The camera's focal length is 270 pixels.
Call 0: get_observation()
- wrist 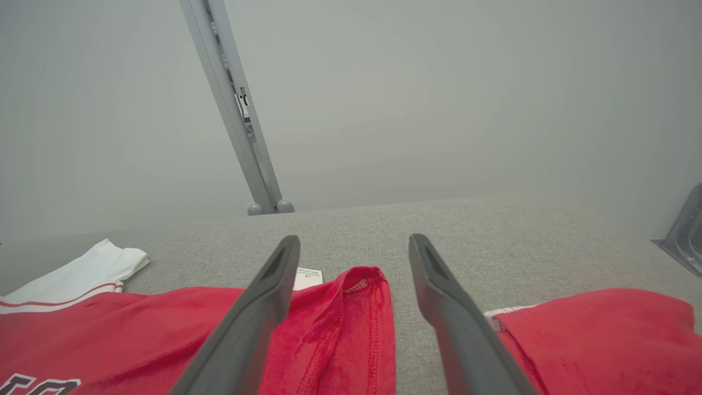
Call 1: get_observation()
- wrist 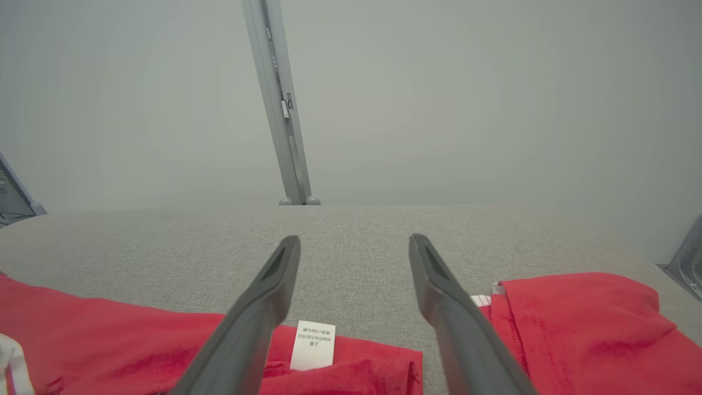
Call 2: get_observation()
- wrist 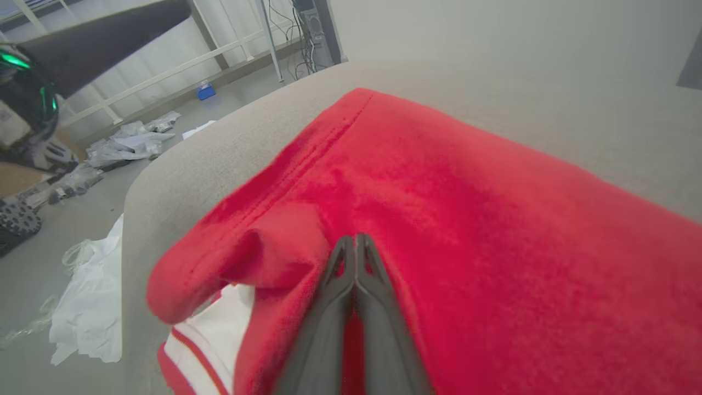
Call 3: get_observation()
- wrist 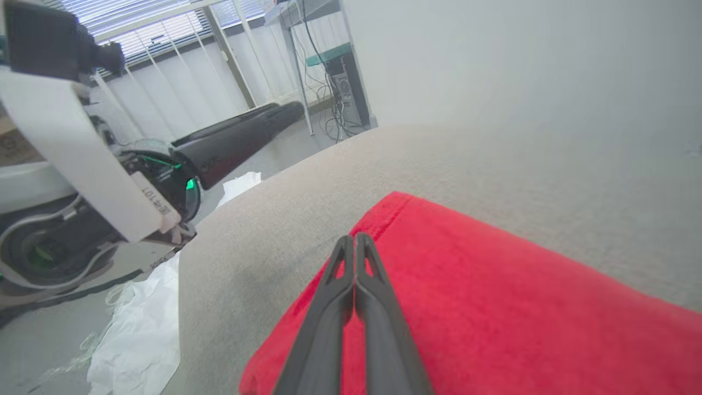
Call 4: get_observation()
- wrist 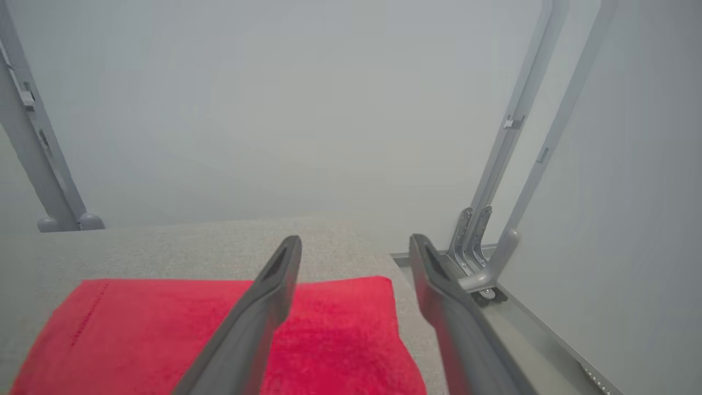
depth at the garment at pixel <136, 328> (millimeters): 144
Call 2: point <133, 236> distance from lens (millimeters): 285
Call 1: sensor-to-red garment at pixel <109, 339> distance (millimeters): 202
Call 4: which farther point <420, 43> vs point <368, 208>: point <368, 208>
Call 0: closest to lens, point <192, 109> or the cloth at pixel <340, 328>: cloth at pixel <340, 328>
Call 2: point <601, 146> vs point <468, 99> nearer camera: point <601, 146>
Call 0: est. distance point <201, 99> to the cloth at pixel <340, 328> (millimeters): 578
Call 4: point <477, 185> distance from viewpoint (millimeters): 770
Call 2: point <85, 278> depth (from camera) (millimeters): 604
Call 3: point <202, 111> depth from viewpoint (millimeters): 2204
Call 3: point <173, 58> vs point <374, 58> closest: point <374, 58>
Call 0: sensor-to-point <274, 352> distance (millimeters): 183
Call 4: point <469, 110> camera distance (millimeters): 642
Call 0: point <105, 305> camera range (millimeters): 233
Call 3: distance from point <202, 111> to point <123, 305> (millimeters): 1949
